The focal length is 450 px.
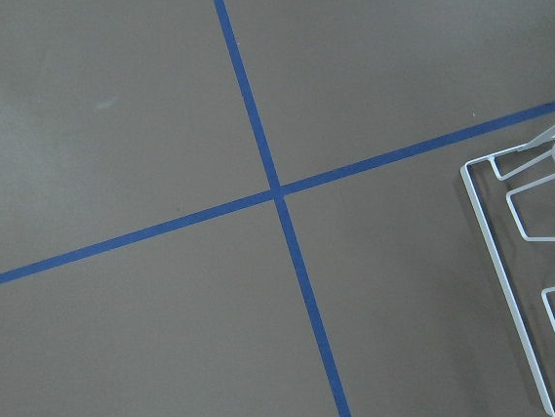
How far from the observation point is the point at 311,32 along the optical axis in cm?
46.3

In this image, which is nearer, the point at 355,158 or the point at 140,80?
the point at 355,158

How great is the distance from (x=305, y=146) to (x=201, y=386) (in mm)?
247

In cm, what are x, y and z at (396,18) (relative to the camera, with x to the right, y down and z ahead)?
(11.9, -19.1, 45.7)

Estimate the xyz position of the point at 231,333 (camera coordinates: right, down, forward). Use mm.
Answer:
(-43, 117, 423)

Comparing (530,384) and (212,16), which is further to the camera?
(212,16)

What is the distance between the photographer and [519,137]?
0.427 m

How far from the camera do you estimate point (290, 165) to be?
443mm

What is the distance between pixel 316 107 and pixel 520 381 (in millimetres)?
308

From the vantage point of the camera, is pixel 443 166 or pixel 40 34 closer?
pixel 443 166

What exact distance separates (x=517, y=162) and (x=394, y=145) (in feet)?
0.369

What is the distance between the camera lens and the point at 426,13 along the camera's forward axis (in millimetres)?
454

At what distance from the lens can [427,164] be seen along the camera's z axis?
43.1cm

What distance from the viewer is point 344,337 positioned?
1.355ft

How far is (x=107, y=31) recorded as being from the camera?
0.484 meters

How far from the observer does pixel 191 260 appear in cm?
43.8

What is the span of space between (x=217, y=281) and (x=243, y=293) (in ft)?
0.091

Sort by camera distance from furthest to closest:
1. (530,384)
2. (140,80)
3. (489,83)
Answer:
(140,80) → (489,83) → (530,384)

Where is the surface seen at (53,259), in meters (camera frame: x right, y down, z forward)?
(-0.225, 0.051, 0.451)

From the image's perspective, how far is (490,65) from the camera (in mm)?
440

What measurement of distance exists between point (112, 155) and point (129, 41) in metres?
0.125

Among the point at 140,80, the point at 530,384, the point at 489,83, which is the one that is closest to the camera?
the point at 530,384

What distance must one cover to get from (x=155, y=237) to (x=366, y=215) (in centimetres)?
20.6
